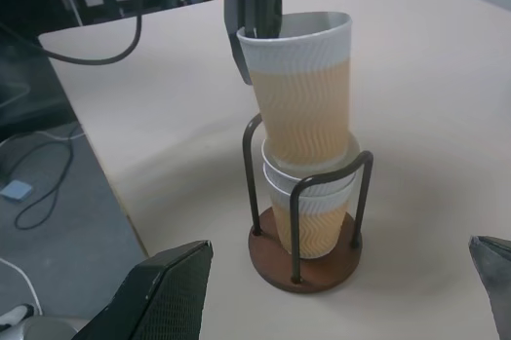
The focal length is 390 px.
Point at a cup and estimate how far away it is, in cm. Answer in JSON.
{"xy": [297, 68], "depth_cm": 21.3}
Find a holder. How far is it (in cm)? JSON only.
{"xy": [326, 271], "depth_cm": 32.9}
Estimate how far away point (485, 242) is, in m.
0.096
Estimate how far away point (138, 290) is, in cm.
6.9
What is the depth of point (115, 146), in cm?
44.7
